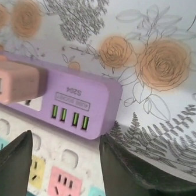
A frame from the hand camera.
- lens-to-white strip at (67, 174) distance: 8 in
